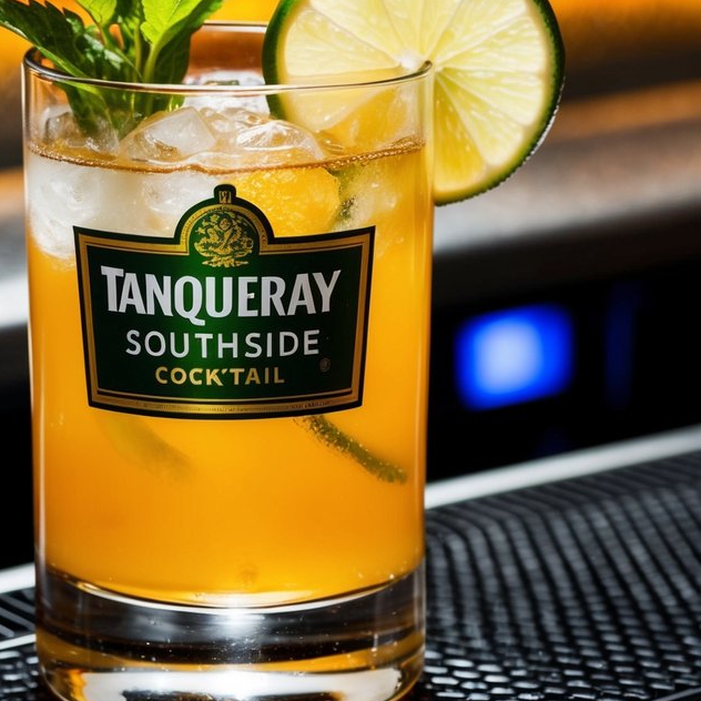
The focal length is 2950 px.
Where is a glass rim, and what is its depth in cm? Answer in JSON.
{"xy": [223, 85], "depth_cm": 49.3}
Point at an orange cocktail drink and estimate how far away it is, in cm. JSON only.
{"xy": [231, 387], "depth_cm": 48.6}
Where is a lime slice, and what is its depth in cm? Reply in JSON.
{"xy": [437, 27], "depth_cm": 52.6}
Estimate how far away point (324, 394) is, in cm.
49.4
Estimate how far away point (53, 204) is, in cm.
50.4
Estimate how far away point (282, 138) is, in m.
0.491
